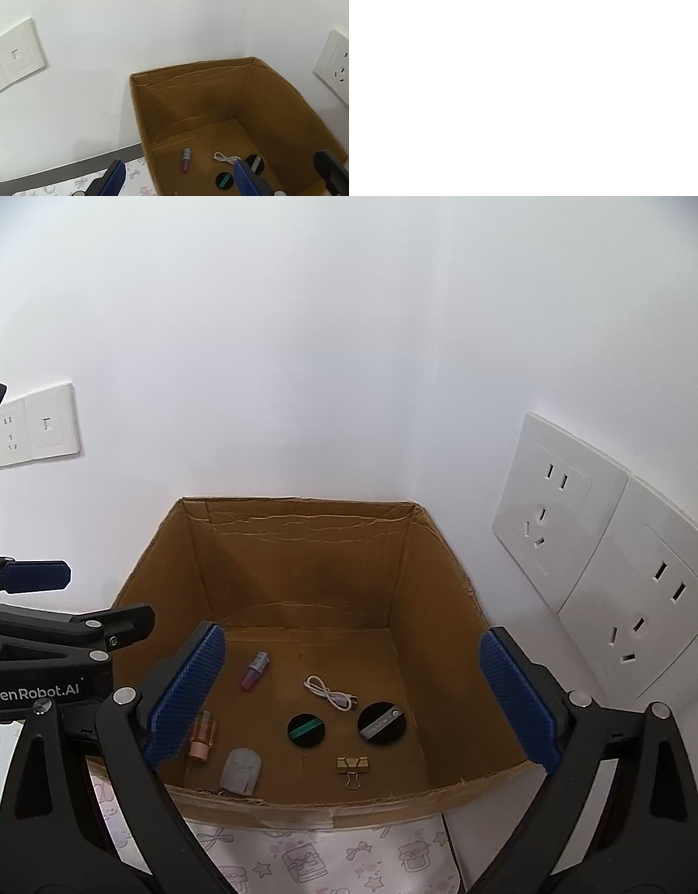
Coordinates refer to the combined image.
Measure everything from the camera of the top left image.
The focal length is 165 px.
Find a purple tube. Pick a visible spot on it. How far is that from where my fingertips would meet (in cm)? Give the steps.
Where the fingertips would meet: pixel (179, 159), depth ~ 13.1 cm
Purple tube: pixel (186, 160), depth ~ 36.9 cm
Forward = object depth - fingertip depth = 36.9 - 13.1 = 23.8 cm
Right of the fingertips ~ 1.5 cm
Down from the fingertips ~ 6.4 cm
Total distance = sqrt(forward**2 + right**2 + down**2) = sqrt(23.8**2 + 1.5**2 + 6.4**2) = 24.7 cm
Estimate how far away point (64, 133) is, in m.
0.299
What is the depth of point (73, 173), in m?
0.358
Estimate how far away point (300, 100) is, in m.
0.240
